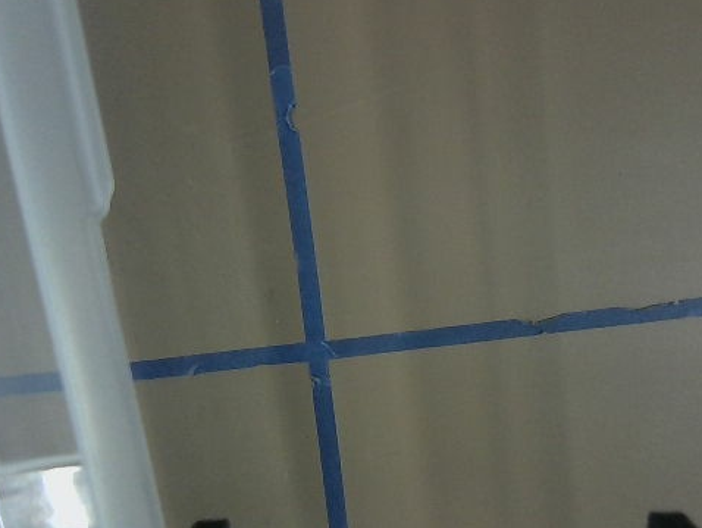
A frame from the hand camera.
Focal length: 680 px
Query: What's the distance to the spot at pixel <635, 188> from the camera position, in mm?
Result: roughly 330 millimetres
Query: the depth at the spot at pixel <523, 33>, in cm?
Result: roughly 31.5 centimetres
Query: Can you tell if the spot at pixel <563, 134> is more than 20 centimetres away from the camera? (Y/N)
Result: Y
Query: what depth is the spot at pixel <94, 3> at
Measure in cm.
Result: roughly 31.1 centimetres
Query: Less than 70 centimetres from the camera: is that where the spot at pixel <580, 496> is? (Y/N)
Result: Y
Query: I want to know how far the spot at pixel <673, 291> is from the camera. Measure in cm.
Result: roughly 34.1 centimetres
